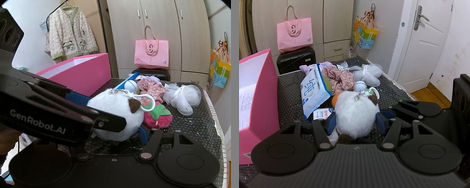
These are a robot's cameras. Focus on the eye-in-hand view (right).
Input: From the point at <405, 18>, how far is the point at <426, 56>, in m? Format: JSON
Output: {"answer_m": 0.581}
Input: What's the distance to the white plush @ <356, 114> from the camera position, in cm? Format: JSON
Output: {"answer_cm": 14.0}
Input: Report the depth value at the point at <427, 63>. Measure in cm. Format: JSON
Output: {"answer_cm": 105.1}
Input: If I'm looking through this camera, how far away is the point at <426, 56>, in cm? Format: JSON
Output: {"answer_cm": 95.8}
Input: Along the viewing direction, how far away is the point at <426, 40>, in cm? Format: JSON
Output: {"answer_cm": 79.7}
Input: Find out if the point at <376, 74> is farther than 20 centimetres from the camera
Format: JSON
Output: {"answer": true}
